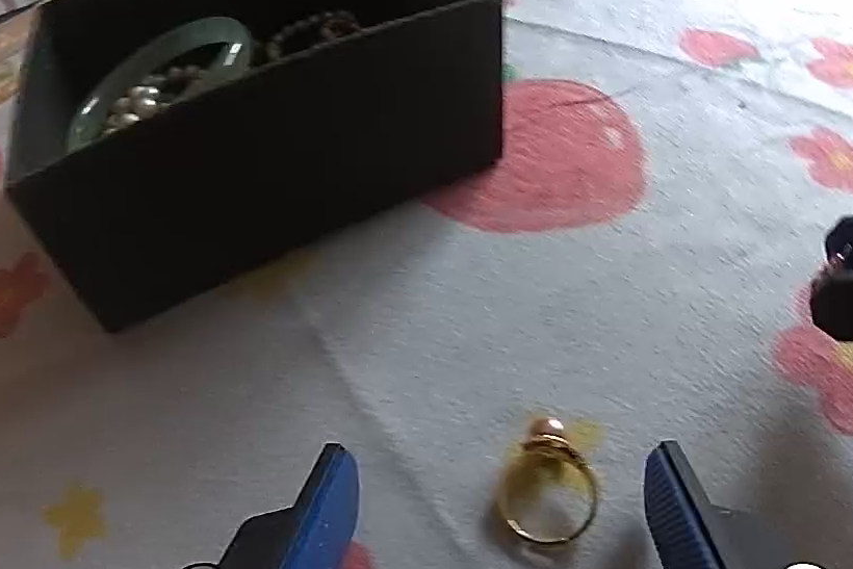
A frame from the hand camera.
If the image were flipped top to bottom before planning, on which side, right or left, would the strawberry-print cloth at <712, 172> appear?
Right.
If I push the strawberry-print cloth at <712, 172> from its right side, will it move toward the centre or away from the centre of the photo?
Toward the centre.
